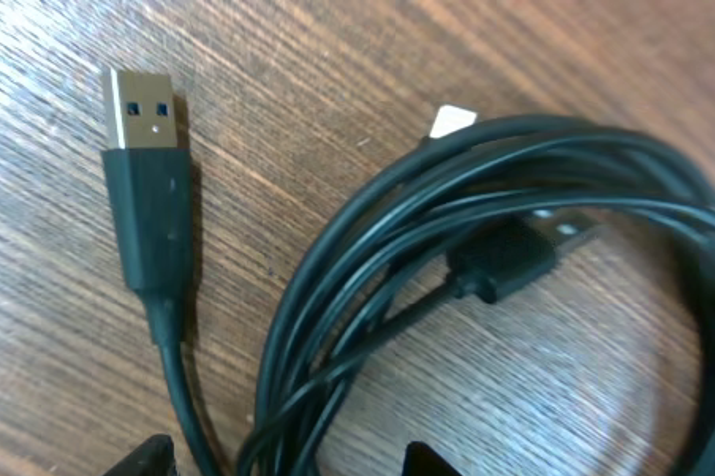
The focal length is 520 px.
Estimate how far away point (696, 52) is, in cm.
11.2
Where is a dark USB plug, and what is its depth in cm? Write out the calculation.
Location: (147, 176)
Endpoints: (139, 72), (160, 343)
Span in the image = √((160 − 139)² + (343 − 72)²) = 272 px
Real span ≈ 4.9 cm
Depth = focal length × real span ÷ span in the image = 520 × 4.9 ÷ 272 = 9.4 cm
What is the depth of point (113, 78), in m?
0.09
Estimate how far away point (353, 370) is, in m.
0.10
